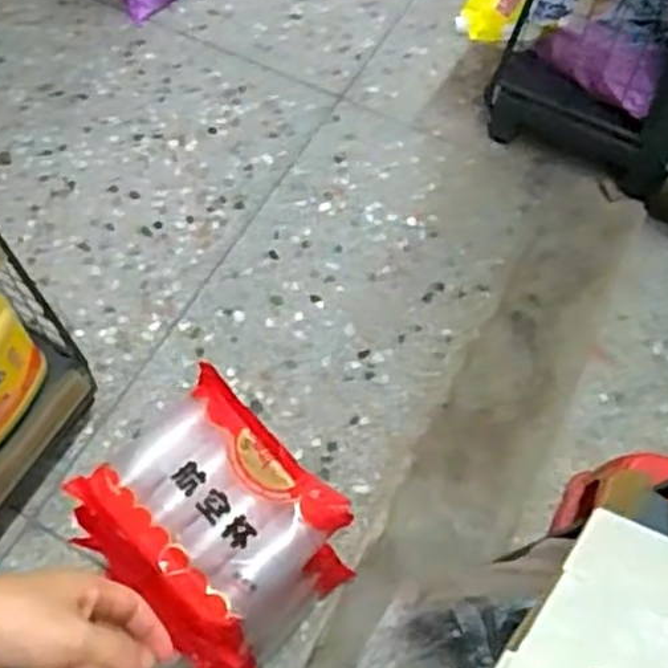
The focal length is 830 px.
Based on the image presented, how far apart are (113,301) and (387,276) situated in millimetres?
527

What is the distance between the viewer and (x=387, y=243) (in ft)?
5.39

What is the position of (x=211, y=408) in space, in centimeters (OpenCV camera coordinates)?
(-16.4, 9.8, 110.1)

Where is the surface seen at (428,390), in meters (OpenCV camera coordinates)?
(0.164, 0.097, 1.494)

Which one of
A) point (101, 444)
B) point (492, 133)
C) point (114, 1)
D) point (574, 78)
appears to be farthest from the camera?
point (114, 1)

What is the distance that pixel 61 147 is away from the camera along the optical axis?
1.73m

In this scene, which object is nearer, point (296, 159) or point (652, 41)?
point (652, 41)

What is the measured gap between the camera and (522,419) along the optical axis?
1.46 metres

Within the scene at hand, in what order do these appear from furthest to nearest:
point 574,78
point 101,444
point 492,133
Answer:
point 492,133, point 574,78, point 101,444

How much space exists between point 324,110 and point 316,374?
2.085 ft

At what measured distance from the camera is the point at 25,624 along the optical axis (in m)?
0.44

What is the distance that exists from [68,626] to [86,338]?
3.679 feet

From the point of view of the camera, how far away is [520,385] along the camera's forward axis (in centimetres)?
148.6

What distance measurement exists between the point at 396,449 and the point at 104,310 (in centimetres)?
60.1

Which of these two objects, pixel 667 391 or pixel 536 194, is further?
pixel 536 194

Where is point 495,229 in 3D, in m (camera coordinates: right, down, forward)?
(0.311, -0.206, 1.654)

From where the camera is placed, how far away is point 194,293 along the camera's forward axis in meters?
1.56

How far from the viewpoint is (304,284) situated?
159.0cm

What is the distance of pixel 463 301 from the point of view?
62.21 inches

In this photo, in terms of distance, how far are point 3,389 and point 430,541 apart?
2.307ft

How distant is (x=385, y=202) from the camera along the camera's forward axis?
1689 millimetres

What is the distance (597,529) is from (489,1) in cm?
138.5
